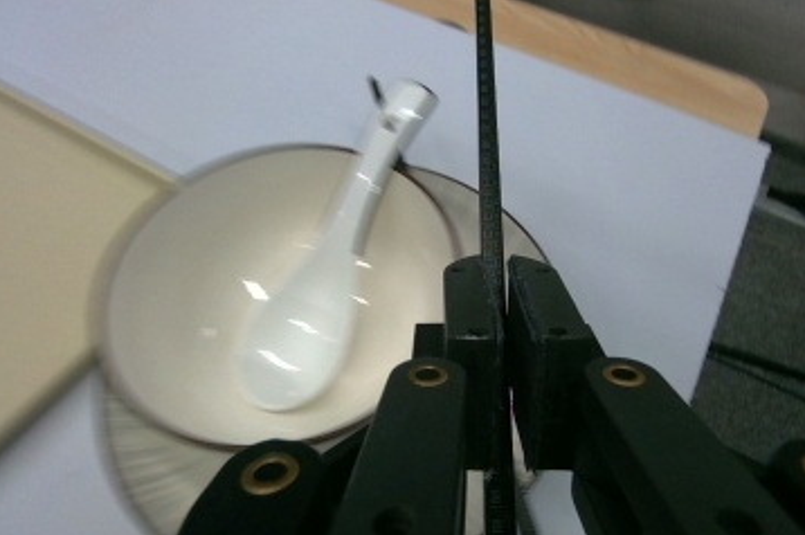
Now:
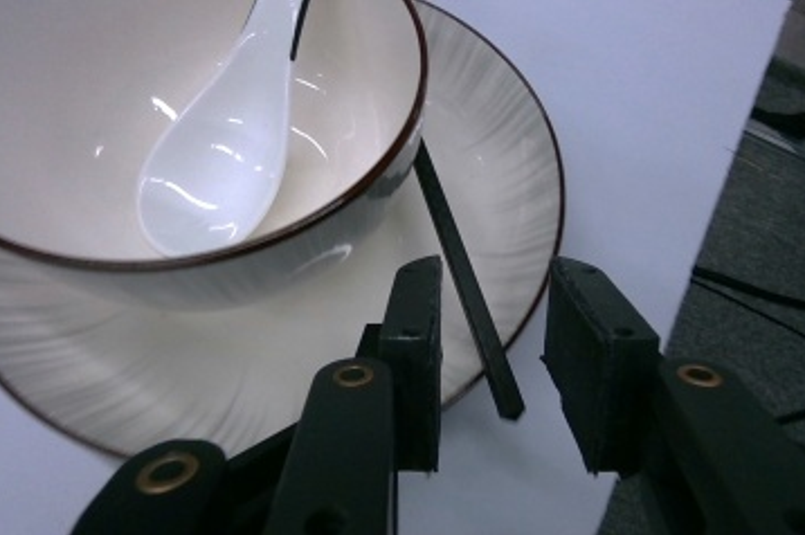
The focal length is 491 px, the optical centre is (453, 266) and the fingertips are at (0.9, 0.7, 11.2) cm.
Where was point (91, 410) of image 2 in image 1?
out of view
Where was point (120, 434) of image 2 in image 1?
out of view
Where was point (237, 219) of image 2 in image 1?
[316, 377]
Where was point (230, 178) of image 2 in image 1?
[309, 342]
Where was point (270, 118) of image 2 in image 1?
[339, 292]
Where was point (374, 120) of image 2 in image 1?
[419, 288]
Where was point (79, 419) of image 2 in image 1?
out of view
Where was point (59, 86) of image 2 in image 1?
[191, 278]
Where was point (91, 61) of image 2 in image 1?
[213, 256]
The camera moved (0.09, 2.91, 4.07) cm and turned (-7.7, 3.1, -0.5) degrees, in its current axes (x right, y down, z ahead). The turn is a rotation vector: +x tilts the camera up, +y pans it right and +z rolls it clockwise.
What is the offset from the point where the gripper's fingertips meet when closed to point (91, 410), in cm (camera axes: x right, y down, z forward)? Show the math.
Match in image 1: out of view, so can't triangulate
Estimated depth ≈ 12.2 cm
Right of the camera = (x - centre x) · depth / focal length = (91 - 453) · 12.2 / 491 = -9.0 cm
Down from the camera = (y - centre y) · depth / focal length = (410 - 266) · 12.2 / 491 = 3.6 cm
Offset = (right, down, depth) - fingertips = (-9.0, 3.6, 12.2) - (0.9, 0.7, 11.2) = (-9.9, 2.9, 1.0) cm
Is that point where the fingertips would close? no
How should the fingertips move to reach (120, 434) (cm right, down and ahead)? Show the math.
Match in image 1: out of view, so can't triangulate
Estimated depth ≈ 12.0 cm
Right of the camera = (x - centre x) · depth / focal length = (120 - 453) · 12.0 / 491 = -8.1 cm
Down from the camera = (y - centre y) · depth / focal length = (434 - 266) · 12.0 / 491 = 4.1 cm
Offset = (right, down, depth) - fingertips = (-8.1, 4.1, 12.0) - (0.9, 0.7, 11.2) = (-9.0, 3.4, 0.8) cm
Is that point where the fingertips would close? no
